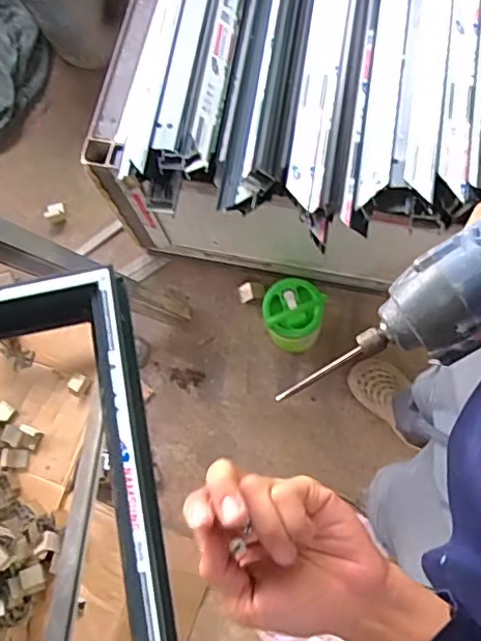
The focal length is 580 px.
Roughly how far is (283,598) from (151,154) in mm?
837

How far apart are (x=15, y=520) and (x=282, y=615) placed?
1.23m

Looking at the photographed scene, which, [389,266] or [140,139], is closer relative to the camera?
[140,139]

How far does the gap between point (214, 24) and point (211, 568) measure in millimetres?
934

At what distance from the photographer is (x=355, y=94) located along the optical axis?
98.6 centimetres

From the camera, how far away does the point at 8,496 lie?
141.7cm

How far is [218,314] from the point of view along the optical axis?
150.5 centimetres

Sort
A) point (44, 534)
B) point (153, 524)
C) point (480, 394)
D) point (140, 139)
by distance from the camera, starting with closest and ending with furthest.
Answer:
point (480, 394)
point (153, 524)
point (140, 139)
point (44, 534)

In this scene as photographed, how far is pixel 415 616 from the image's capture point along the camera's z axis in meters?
0.35

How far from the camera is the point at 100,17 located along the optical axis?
1420 mm

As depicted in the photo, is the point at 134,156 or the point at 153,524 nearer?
the point at 153,524

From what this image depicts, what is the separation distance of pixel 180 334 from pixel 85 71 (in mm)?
808

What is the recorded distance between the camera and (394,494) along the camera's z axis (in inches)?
29.21

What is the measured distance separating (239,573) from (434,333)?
19.0 centimetres

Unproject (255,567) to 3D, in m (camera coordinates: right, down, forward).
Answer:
(0.010, 0.153, 0.357)

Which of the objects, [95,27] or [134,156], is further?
[95,27]

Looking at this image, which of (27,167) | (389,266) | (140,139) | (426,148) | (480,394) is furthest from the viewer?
(27,167)

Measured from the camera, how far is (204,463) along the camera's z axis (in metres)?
1.46

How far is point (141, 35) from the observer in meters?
1.17

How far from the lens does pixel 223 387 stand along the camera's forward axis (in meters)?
1.48

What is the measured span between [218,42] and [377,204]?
39.7cm

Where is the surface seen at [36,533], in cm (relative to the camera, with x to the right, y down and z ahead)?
(-47.9, 50.4, 139.3)

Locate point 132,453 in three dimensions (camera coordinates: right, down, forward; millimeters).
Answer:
(-115, 142, 624)
